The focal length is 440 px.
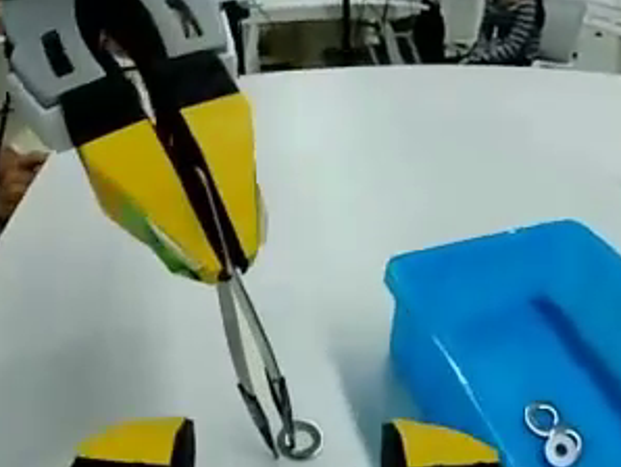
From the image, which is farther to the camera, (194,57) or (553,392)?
(553,392)

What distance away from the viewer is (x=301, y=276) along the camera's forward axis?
0.859 feet

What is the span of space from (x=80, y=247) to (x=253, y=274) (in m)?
0.135

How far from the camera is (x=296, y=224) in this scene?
1.014 ft

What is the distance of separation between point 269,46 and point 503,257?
3.284 meters

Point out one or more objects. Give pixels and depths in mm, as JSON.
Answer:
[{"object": "washer", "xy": [299, 440], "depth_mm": 171}]

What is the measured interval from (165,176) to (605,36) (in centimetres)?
328.4

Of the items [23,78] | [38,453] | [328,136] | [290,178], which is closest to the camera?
[23,78]

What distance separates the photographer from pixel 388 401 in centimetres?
18.7

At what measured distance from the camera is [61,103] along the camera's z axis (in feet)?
0.358

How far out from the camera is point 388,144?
0.428 meters

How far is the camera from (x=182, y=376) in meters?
0.199

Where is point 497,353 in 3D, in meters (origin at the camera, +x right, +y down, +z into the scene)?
(0.095, 0.061, 0.204)

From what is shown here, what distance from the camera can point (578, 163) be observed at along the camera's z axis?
1.307 ft

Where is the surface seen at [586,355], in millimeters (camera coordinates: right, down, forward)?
(147, 65, 194)

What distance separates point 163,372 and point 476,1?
179.51 inches

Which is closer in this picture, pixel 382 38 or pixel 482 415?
pixel 482 415

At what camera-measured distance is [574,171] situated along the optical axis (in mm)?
380
